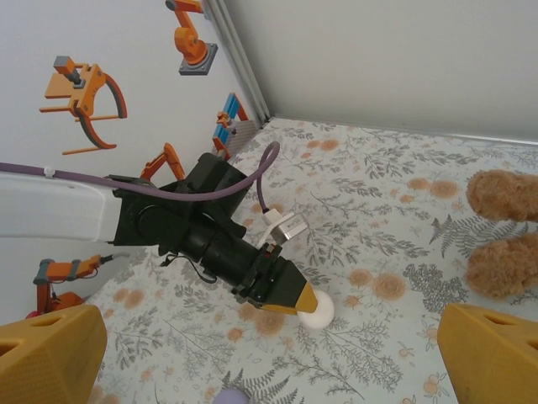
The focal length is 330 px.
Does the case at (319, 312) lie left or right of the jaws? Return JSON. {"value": "right"}
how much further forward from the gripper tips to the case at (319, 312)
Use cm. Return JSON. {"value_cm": 24.7}
